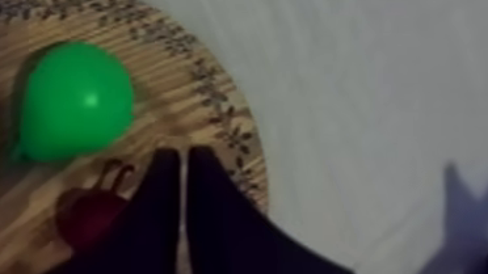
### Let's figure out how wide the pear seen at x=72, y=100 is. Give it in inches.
2.7 in

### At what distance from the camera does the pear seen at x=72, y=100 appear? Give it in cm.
30.2 cm

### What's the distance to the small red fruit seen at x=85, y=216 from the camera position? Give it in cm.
31.9 cm

